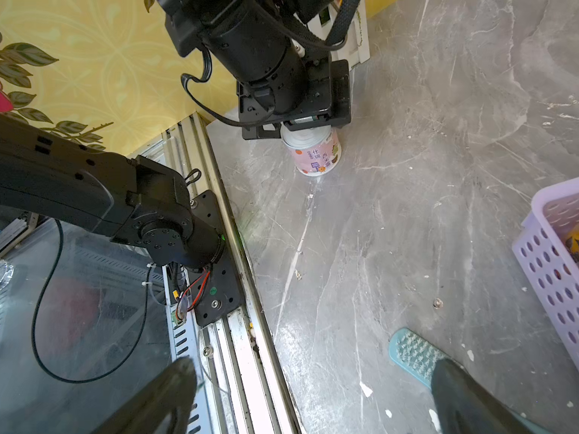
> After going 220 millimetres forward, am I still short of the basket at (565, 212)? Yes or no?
no
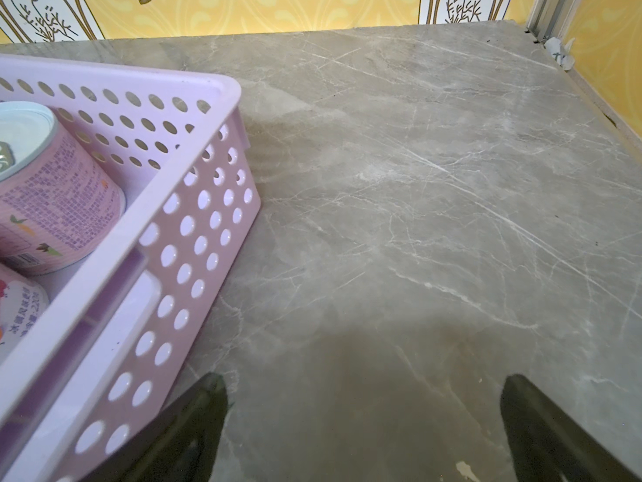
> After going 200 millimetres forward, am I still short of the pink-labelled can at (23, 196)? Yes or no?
no
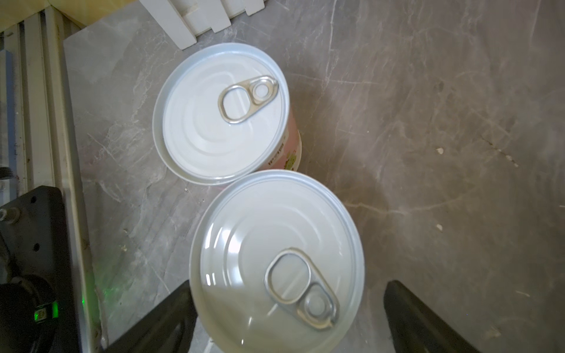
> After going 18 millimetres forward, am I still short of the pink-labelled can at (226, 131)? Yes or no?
yes
